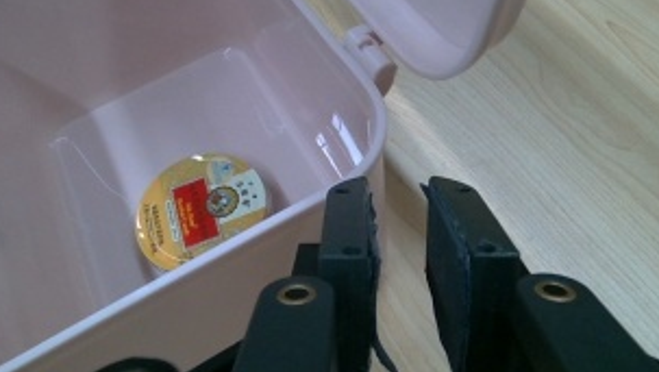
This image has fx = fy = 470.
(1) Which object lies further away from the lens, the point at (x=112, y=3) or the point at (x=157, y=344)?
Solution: The point at (x=112, y=3).
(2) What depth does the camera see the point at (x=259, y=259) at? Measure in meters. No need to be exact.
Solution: Approx. 0.12 meters.
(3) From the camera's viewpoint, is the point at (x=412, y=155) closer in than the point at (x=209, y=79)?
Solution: Yes.
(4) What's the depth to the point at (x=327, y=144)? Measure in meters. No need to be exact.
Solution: Approx. 0.28 meters.
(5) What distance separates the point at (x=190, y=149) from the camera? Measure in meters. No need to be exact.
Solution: Approx. 0.30 meters.
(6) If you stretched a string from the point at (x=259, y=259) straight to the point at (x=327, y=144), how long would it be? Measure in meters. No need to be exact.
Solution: Approx. 0.16 meters.
